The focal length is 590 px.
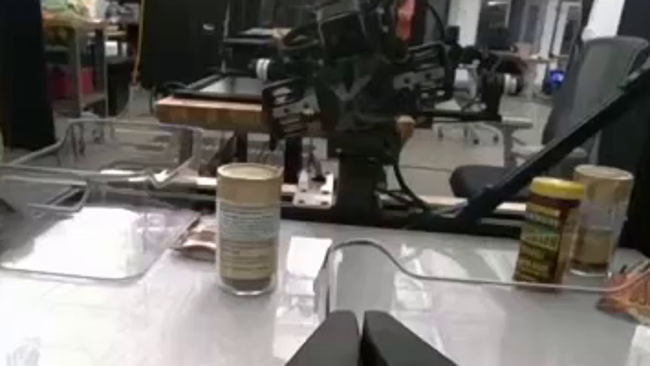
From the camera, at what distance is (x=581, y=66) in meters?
2.371

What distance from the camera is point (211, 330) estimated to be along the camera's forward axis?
469mm

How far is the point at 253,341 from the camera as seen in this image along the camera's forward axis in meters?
0.457

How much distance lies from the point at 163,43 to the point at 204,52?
362mm

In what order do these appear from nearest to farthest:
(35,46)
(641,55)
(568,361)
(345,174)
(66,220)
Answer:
(568,361), (66,220), (345,174), (641,55), (35,46)

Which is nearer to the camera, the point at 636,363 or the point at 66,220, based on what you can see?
the point at 636,363

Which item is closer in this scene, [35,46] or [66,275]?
[66,275]

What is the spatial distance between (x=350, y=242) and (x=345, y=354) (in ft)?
1.988

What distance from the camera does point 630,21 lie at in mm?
3553

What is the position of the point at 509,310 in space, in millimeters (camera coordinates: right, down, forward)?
(171, 119, 547)

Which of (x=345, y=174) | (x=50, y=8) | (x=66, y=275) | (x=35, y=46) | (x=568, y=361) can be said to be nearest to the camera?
(x=568, y=361)

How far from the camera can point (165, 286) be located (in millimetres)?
541

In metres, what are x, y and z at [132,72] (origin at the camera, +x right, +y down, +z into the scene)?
(-1.689, -0.960, 5.256)

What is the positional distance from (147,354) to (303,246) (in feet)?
0.895

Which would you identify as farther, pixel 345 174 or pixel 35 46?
pixel 35 46

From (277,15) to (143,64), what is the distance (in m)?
2.559

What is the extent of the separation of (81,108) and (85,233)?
4345 millimetres

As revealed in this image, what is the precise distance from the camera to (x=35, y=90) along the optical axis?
151.26 inches

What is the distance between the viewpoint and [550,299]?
22.73 inches

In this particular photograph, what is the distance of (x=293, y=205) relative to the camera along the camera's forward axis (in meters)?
0.750

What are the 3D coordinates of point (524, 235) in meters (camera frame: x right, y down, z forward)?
(0.200, 0.053, 0.598)

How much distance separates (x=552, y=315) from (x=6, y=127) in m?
4.012

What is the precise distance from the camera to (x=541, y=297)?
1.904 feet
